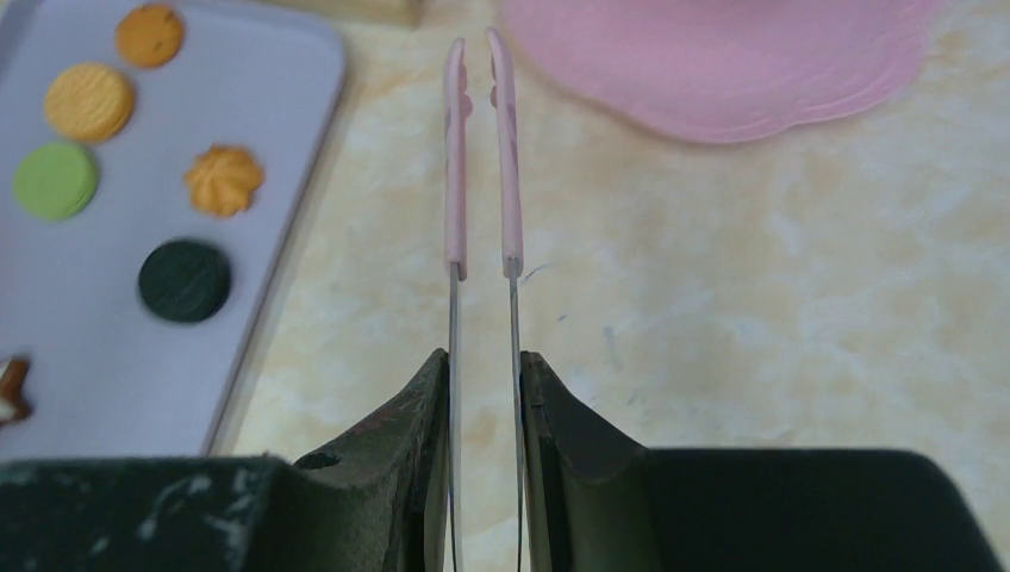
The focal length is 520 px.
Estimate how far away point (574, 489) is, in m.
0.060
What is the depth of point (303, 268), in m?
0.279
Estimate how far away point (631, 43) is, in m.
0.292
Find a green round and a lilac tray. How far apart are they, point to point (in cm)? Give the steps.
Green round: pixel (54, 184), depth ≈ 28.9 cm
Lilac tray: pixel (131, 374), depth ≈ 26.9 cm
Gap in the image plane ≈ 12.1 cm
Depth gap = 28.9 − 26.9 = 2.0 cm
Straight-line distance = √(gap in the image plane² + depth gap²) = √(12.1² + 2.0²) = 12.3 cm
